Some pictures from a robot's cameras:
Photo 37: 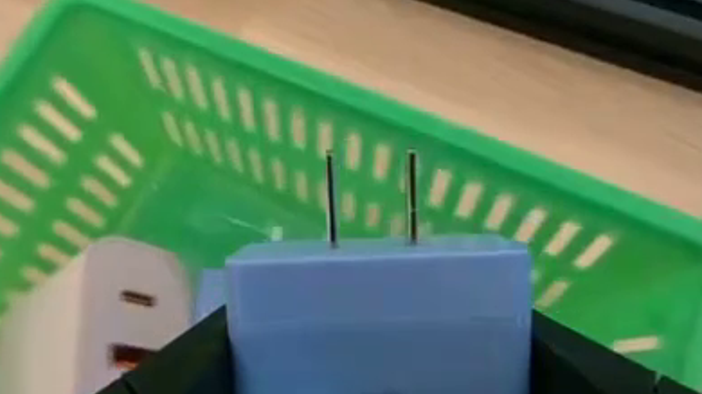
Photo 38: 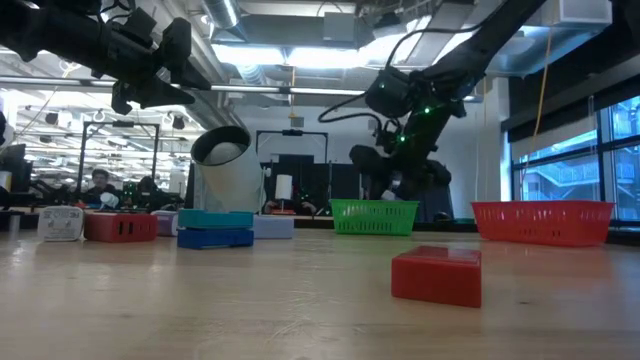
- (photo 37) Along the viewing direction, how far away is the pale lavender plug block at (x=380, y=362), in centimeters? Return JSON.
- {"value_cm": 8.2}
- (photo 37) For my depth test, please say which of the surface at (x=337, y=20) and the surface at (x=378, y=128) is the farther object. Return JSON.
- {"value": "surface at (x=337, y=20)"}
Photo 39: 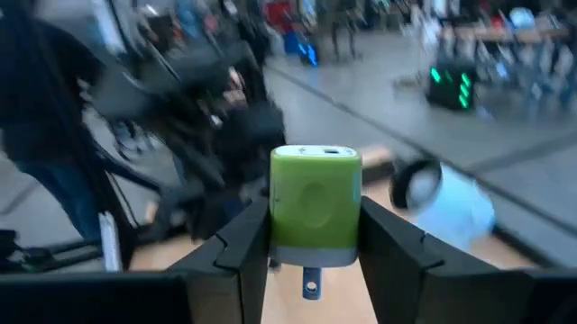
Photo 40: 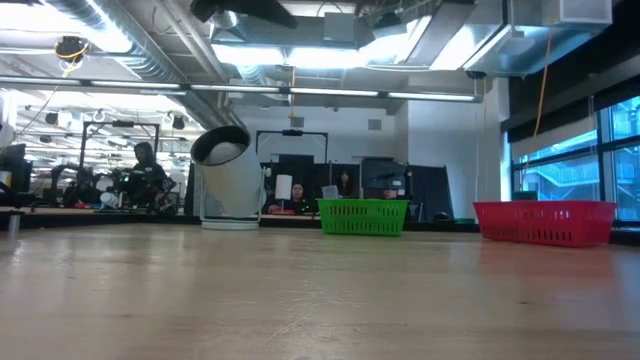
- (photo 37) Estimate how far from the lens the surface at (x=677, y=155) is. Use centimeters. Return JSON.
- {"value_cm": 17.6}
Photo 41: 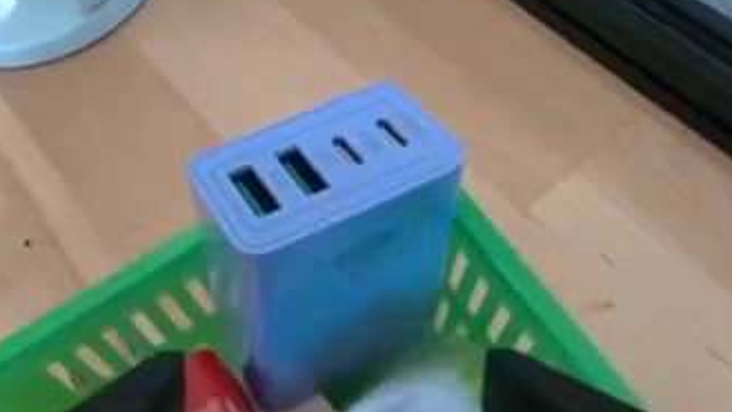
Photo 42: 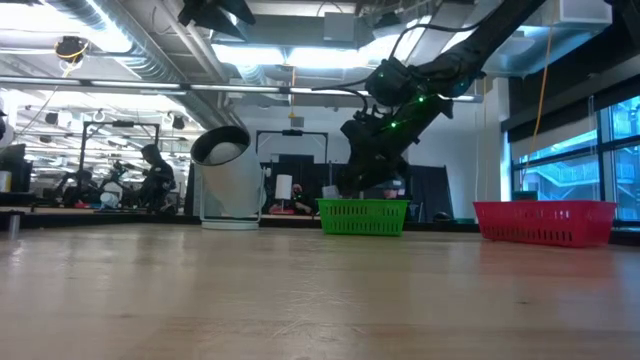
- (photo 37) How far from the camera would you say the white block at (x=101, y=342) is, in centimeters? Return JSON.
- {"value_cm": 10.5}
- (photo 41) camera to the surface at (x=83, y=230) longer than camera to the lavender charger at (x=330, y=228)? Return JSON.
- {"value": true}
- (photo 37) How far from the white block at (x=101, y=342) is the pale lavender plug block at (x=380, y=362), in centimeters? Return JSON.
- {"value_cm": 5.5}
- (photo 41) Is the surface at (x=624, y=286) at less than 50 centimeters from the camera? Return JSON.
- {"value": true}
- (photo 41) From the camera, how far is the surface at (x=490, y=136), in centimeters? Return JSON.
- {"value_cm": 22.0}
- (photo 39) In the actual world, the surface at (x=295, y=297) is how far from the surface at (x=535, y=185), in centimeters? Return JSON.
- {"value_cm": 224.1}
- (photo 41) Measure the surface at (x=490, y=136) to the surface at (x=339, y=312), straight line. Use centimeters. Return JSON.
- {"value_cm": 9.9}
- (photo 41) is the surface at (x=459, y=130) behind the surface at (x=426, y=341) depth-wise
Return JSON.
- {"value": true}
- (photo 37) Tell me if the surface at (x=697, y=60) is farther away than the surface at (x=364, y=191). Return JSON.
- {"value": true}
